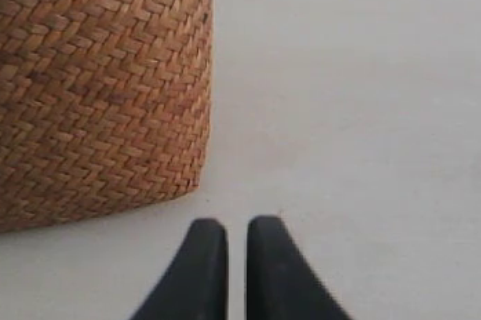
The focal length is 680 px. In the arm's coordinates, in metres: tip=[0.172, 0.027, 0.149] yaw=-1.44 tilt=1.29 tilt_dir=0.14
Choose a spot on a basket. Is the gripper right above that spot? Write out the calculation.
Basket: pixel (8, 86)
Going straight down, the gripper lands: below the picture
Gap right in the picture ≈ -0.094 m
Gap up in the picture ≈ 0.145 m
Picture right, in the arm's axes = (cos(yaw), sin(yaw)) = (cos(-1.44), sin(-1.44)) = (0.130, -0.991)
Picture up, in the arm's axes = (-sin(yaw), cos(yaw)) = (0.991, 0.130)
Move = gap right * picture right + gap up * picture up = -0.094 * (0.130, -0.991) + 0.145 * (0.991, 0.130) = (0.131, 0.112) m
Goal = tip + move = (0.172, 0.027) + (0.131, 0.112) = (0.303, 0.139) m
Length of the move = sqrt(0.131^2 + 0.112^2) = 0.172 m
Lined up (within 0.02 m)? 0.172 >= 0.02, so no
